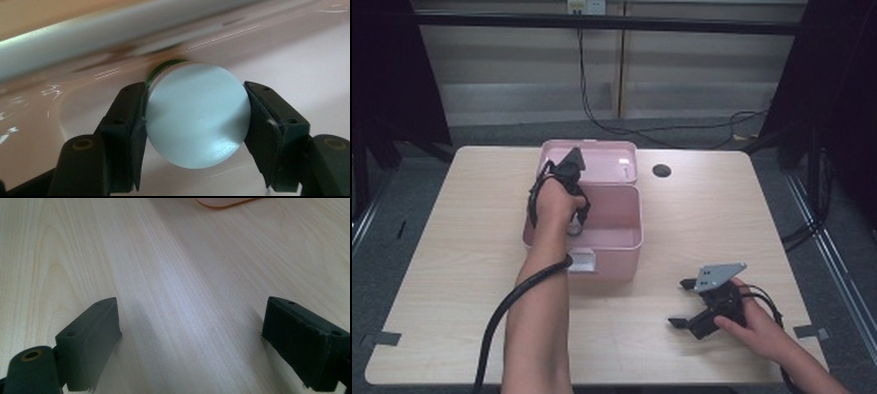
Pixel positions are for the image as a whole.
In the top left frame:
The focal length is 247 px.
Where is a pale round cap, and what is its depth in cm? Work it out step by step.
Pixel: (197, 115)
Endpoints: (190, 168), (201, 64)
Size in pixels = √((201 - 190)² + (168 - 64)²) = 105 px
Actual size ≈ 3.9 cm
Depth = focal length · actual size / size in pixels = 247 · 3.9 / 105 = 9.2 cm
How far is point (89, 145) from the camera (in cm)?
6.8
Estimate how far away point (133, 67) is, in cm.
14.4
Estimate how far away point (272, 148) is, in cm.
7.7
